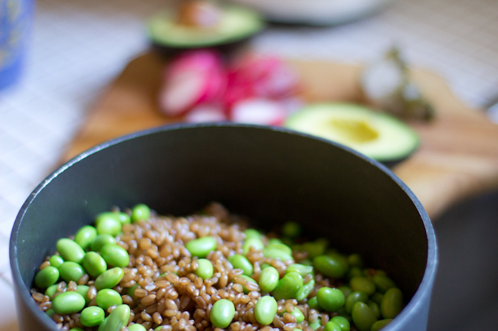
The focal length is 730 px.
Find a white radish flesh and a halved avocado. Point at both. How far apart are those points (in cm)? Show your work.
White radish flesh: pixel (258, 111), depth ≈ 50.2 cm
Halved avocado: pixel (358, 129), depth ≈ 48.8 cm
Offset across the image ≈ 6.8 cm
Depth offset = 50.2 − 48.8 = 1.4 cm
Straight-line distance = √(offset across the image² + depth offset²) = √(6.8² + 1.4²) = 6.9 cm
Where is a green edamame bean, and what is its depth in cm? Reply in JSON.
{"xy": [68, 303], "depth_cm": 32.6}
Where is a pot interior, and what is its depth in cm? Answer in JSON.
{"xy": [235, 183], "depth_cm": 39.1}
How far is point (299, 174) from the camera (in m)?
0.377
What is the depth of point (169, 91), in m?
0.513
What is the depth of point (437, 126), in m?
0.503
